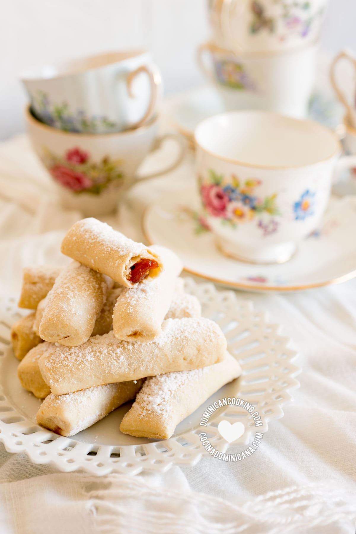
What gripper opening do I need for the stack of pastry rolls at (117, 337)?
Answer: 99 millimetres, roughly.
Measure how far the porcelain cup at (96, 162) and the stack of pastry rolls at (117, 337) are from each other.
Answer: Around 183 millimetres, point to point.
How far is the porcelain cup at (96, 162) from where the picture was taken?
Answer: Around 509 millimetres.
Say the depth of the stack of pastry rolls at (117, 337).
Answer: Somewhere near 357 millimetres.
